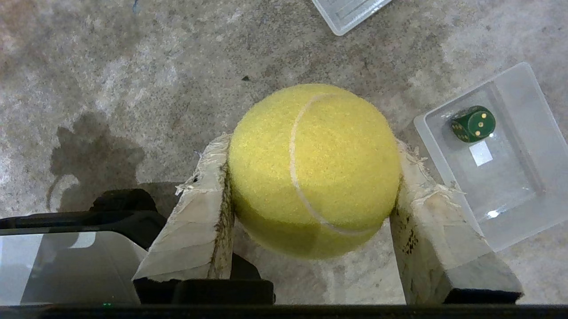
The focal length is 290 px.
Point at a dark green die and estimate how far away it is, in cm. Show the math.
Position in the image: (474, 124)
Opposite edges: (466, 109), (481, 140)
Apparent size = sqrt((481 - 466)^2 + (140 - 109)^2) = 34 px
Real size ≈ 5.6 cm
Depth = focal length * real size / apparent size = 290 * 5.6 / 34 = 47.8 cm
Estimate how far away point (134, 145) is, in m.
0.571
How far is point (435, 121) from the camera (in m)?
0.526
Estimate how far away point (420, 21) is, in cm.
50.5
